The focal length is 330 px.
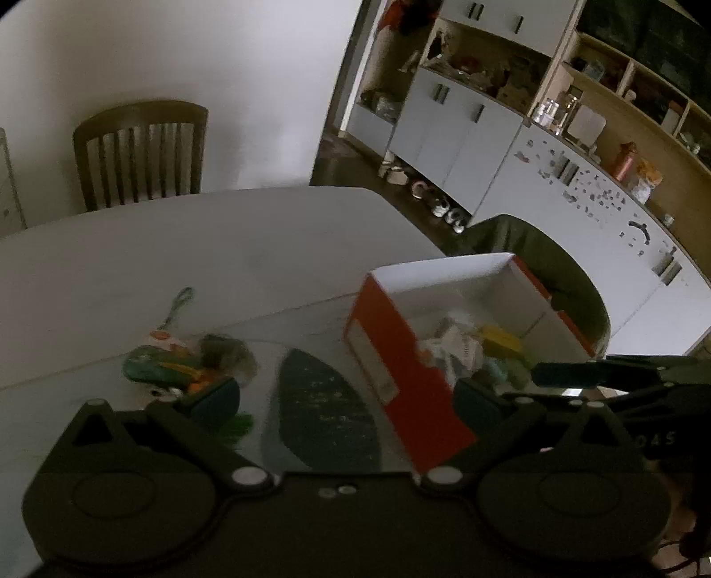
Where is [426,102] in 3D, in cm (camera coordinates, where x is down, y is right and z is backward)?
(-141.8, 53.2, -201.0)

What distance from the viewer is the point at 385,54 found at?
7.390 feet

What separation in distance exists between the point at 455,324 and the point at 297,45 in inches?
42.22

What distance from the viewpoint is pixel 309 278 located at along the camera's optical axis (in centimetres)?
43.6

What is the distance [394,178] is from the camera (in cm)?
235.6

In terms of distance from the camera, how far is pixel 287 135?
1156mm

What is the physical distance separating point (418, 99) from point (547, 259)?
6.267 feet

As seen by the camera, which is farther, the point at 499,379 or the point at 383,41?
the point at 383,41

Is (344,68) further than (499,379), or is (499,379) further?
(344,68)

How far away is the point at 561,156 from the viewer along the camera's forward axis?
141.6 cm

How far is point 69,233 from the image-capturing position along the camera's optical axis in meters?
0.357

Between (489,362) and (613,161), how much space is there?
1.886 metres

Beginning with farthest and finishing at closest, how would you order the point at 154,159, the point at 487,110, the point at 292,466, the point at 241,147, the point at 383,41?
1. the point at 383,41
2. the point at 487,110
3. the point at 241,147
4. the point at 154,159
5. the point at 292,466

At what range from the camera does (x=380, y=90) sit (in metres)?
2.431

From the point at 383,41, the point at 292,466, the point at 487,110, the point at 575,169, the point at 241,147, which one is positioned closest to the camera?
the point at 292,466

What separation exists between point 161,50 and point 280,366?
3.458ft

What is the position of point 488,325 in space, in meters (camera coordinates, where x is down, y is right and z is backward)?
(0.031, 0.188, -0.430)

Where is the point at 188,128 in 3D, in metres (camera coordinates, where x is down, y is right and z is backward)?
(-0.528, -0.495, -0.820)

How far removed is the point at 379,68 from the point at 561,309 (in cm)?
264.2

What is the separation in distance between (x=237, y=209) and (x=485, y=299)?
417 millimetres

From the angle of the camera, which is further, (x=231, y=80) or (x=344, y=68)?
(x=344, y=68)

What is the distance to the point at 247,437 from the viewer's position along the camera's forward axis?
0.276 m

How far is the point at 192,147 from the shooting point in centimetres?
86.9
